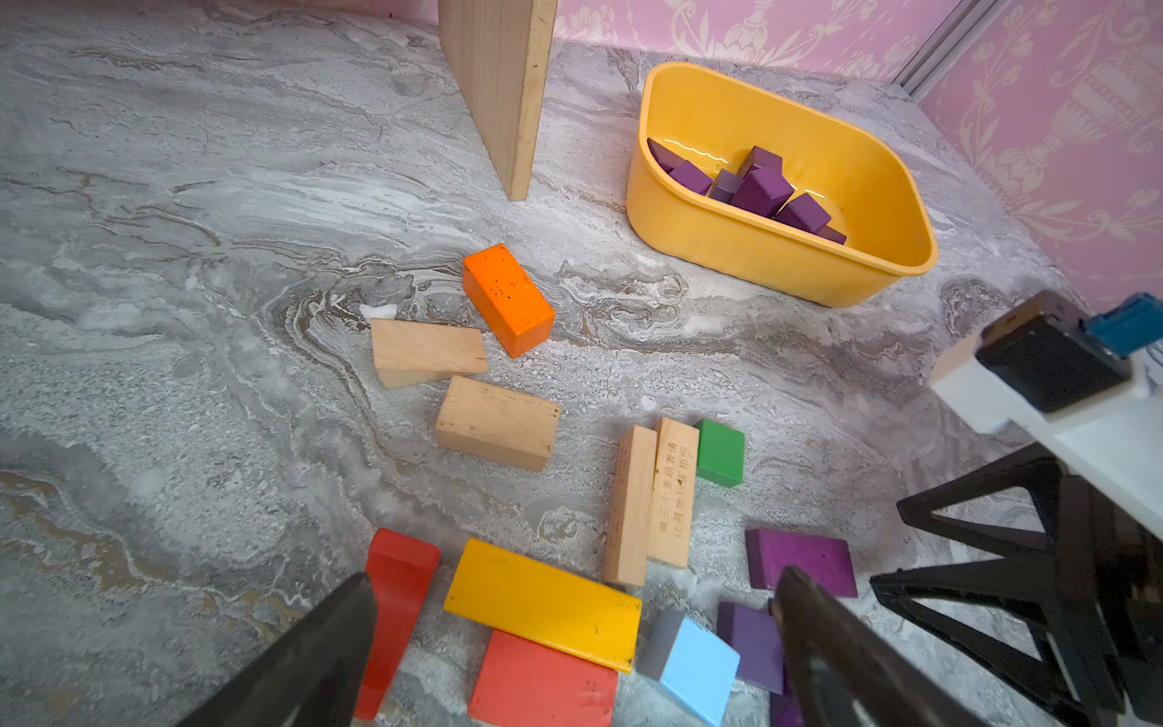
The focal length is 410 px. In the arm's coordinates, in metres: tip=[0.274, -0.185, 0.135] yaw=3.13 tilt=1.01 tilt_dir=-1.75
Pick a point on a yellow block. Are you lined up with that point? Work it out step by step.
Yellow block: at (540, 603)
Spot straight below the gripper: (515, 596)
Error right in the image: about 0.012 m
Error up in the image: about -0.003 m
Image right, in the arm's axes = (cos(yaw), sin(yaw)) = (cos(3.13), sin(3.13)) = (-1.000, 0.012)
Image up, in the arm's axes = (-sin(yaw), cos(yaw)) = (-0.012, -1.000)
Move = error right * image right + error up * image up = 0.012 * (-1.000, 0.012) + (-0.003) * (-0.012, -1.000) = (-0.012, 0.003) m
Target = tip + move = (0.274, -0.185) + (-0.012, 0.003) = (0.262, -0.182) m
Distance to move = sqrt((-0.012)^2 + 0.003^2) = 0.012 m
Lined up (within 0.02 m)? 0.012 < 0.02, so yes
